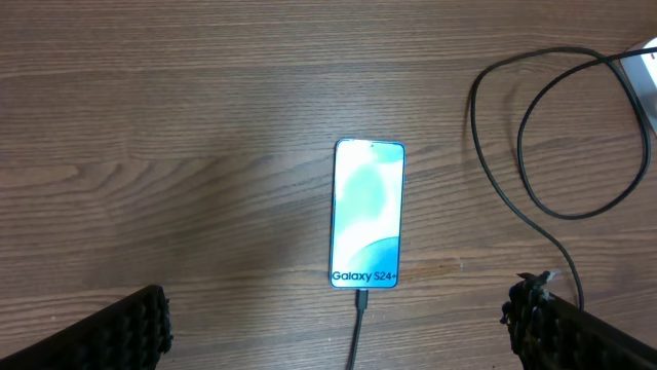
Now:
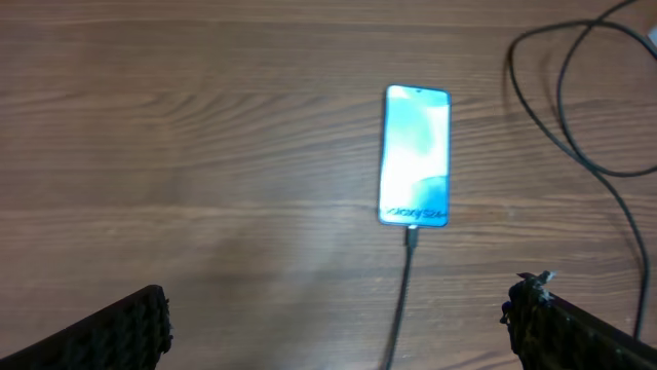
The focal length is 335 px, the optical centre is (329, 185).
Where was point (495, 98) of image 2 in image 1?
[454, 144]
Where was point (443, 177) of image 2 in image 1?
[395, 238]
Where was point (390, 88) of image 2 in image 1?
[340, 144]
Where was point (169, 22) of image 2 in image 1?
[81, 74]
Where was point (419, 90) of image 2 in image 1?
[371, 145]
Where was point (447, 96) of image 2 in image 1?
[401, 148]
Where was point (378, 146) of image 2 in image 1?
[329, 207]
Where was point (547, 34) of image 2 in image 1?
[516, 64]
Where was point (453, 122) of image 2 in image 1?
[407, 176]
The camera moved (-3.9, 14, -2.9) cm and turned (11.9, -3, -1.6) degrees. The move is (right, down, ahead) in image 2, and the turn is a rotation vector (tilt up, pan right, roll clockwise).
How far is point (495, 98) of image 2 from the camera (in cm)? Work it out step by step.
In image 1: (454, 144)
Lens distortion: small
Corrected for the turn = (454, 144) rotated by (-11.9, 3, 1.6) degrees = (474, 218)
Parallax in y = 218 - 98 = 120 px
Pixels from centre = 218 - 185 = 33 px
Depth = (focal length · move down - pixels from centre · move ahead) / parallax = (335 · 14 - 33 · (-2.9)) / 120 = (4690 - (-95.7)) / 120 = 4785.7 / 120 = 39.9 cm
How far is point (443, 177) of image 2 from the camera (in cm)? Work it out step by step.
In image 1: (395, 238)
Lens distortion: small
Corrected for the turn = (395, 238) rotated by (-11.9, 3, 1.6) degrees = (415, 316)
Parallax in y = 316 - 177 = 139 px
Pixels from centre = 316 - 185 = 131 px
Depth = (focal length · move down - pixels from centre · move ahead) / parallax = (335 · 14 - 131 · (-2.9)) / 139 = (4690 - (-379.9)) / 139 = 5069.9 / 139 = 36.5 cm
